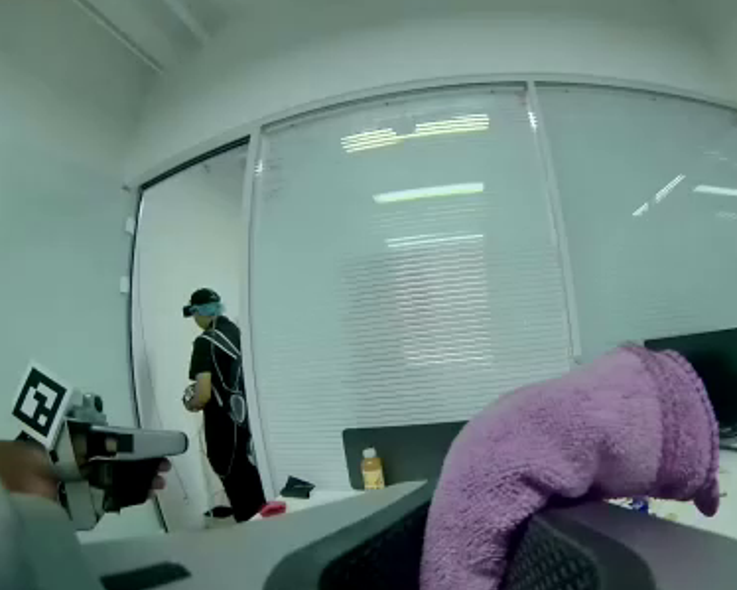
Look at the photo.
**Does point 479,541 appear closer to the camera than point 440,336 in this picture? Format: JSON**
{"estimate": true}

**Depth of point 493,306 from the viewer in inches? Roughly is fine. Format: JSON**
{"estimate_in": 37}

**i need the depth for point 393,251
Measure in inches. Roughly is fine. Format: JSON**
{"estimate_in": 43}

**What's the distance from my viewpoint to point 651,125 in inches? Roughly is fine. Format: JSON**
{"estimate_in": 33}

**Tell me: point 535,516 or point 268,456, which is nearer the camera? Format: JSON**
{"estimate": "point 535,516"}

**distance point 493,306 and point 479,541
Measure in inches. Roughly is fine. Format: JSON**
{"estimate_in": 38}

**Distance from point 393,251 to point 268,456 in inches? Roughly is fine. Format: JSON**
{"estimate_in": 37}

